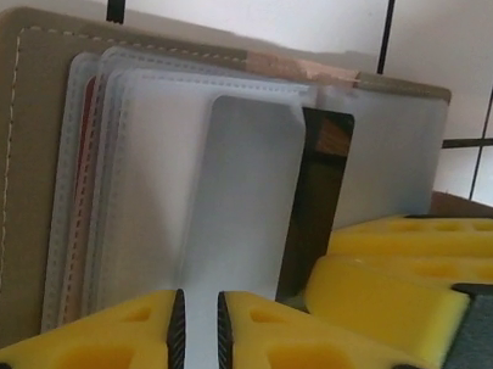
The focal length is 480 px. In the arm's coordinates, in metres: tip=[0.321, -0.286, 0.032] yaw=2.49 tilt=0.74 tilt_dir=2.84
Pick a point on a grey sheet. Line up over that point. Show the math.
Grey sheet: pixel (252, 195)
Where the gripper would land: (172, 291)
Gap right in the picture ≈ 0.021 m
Gap up in the picture ≈ 0.016 m
Picture right, in the arm's axes = (cos(yaw), sin(yaw)) = (cos(2.49), sin(2.49)) = (-0.795, 0.606)
Picture up, in the arm's axes = (-sin(yaw), cos(yaw)) = (-0.606, -0.795)
Move = gap right × picture right + gap up × picture up = 0.021 × (-0.795, 0.606) + 0.016 × (-0.606, -0.795) = (-0.026, 0.000) m
Goal = tip + move = (0.321, -0.286) + (-0.026, 0.000) = (0.295, -0.286) m
Length of the move = √((-0.026)² + 0.000²) = 0.026 m
Already lined up (within 0.02 m)? 0.026 ≥ 0.02, so no
